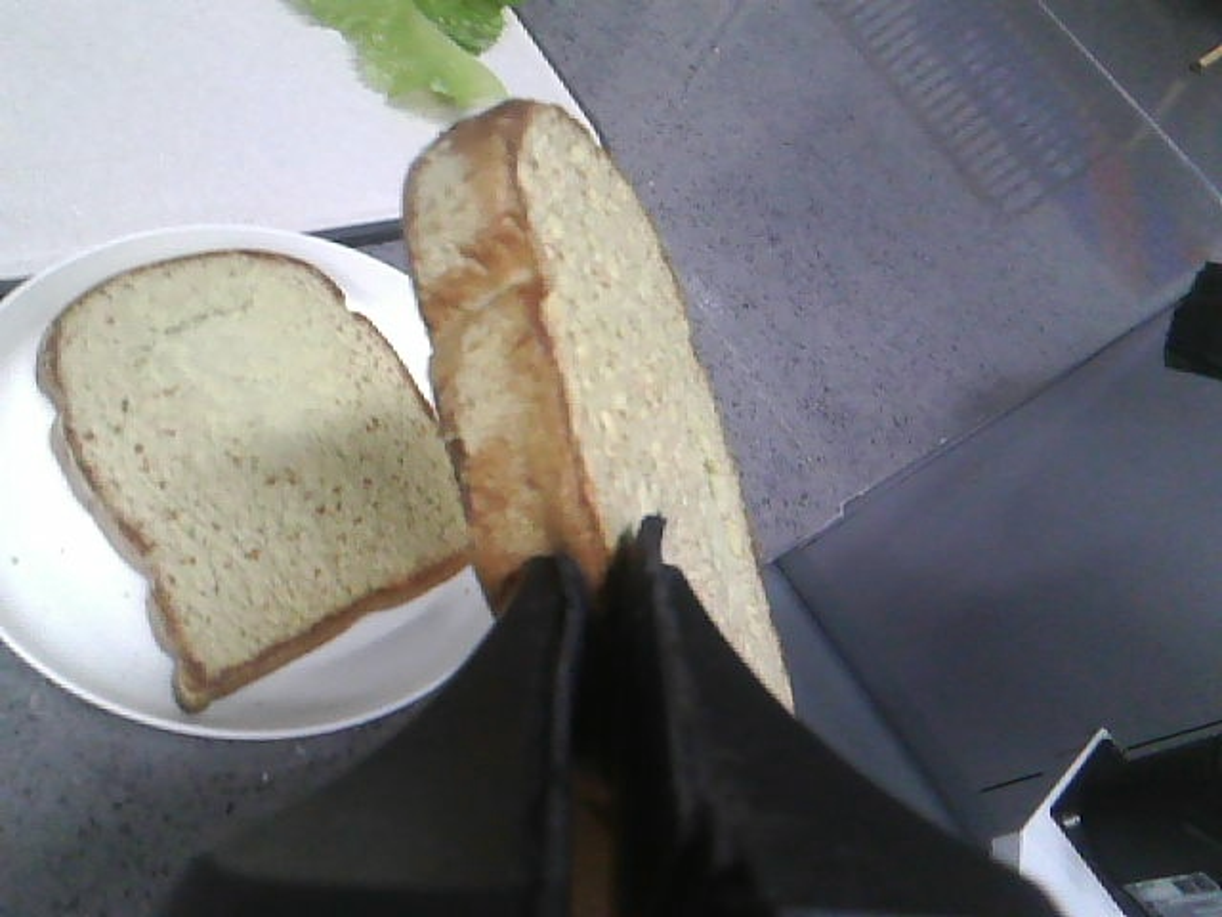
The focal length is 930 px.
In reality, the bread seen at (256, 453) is 10.7 cm wide.
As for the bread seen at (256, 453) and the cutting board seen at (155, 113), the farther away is the cutting board.
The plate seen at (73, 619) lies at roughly 26.6 cm from the camera.
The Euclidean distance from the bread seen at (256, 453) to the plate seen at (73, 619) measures 6.7 cm.
